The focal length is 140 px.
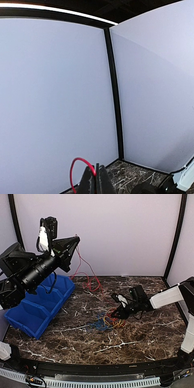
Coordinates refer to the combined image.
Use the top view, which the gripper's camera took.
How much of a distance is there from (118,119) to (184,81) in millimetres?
509

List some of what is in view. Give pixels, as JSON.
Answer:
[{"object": "red cable", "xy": [71, 172]}]

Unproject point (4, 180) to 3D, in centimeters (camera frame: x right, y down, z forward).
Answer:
(-42.1, 38.3, 45.3)

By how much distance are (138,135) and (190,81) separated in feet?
1.566

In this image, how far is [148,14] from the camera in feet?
2.156

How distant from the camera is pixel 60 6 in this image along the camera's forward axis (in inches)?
83.66

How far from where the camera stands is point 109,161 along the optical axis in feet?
3.018

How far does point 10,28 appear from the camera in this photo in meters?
0.484

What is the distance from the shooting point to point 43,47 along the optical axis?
60.4cm

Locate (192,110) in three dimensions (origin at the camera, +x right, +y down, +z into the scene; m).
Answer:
(0.483, 0.069, 0.584)

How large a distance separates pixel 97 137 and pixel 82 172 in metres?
0.240

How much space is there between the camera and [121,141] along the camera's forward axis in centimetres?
97.0

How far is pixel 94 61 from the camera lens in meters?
0.829

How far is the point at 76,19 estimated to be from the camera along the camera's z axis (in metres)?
2.608

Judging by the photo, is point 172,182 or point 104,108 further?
point 104,108

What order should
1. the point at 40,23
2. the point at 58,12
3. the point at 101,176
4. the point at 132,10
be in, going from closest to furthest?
the point at 101,176 < the point at 40,23 < the point at 58,12 < the point at 132,10

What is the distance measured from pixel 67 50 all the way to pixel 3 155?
1.989 feet

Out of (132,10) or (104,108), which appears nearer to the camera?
(104,108)
